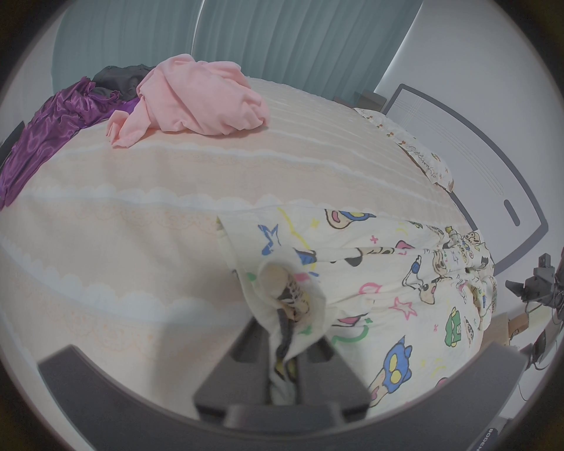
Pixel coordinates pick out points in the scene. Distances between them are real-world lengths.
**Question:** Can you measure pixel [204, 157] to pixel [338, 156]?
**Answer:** 19.3 centimetres

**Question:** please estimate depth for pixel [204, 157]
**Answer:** 13.2 centimetres

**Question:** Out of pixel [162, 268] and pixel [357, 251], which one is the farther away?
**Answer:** Pixel [357, 251]

